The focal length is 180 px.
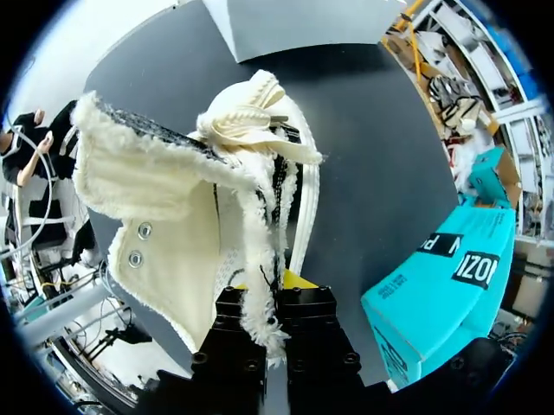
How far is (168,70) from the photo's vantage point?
0.678 ft

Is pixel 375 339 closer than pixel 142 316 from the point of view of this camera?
No

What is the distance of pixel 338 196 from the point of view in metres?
0.229

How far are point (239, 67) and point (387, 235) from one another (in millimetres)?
338

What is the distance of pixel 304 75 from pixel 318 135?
10.2cm

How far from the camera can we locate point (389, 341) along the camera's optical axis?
0.523 feet

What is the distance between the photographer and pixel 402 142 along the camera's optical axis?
0.233m

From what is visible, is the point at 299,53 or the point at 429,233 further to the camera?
the point at 429,233

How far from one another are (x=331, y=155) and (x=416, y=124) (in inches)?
7.67

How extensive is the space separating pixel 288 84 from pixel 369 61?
0.575 ft

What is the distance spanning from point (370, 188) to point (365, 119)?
10.4 cm

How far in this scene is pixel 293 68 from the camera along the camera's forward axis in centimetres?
21.9

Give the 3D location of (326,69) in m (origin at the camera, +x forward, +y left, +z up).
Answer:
(0.222, -0.075, 0.214)

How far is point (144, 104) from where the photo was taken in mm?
207

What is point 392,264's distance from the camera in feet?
0.778

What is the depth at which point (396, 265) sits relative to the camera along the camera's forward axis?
238 millimetres

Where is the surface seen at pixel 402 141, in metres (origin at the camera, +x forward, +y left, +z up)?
(0.233, -0.201, 0.104)

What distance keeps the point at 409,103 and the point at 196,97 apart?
14.14 inches

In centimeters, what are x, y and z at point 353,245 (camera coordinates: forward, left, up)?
(23.2, -10.2, -5.4)

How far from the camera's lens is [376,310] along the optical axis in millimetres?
188
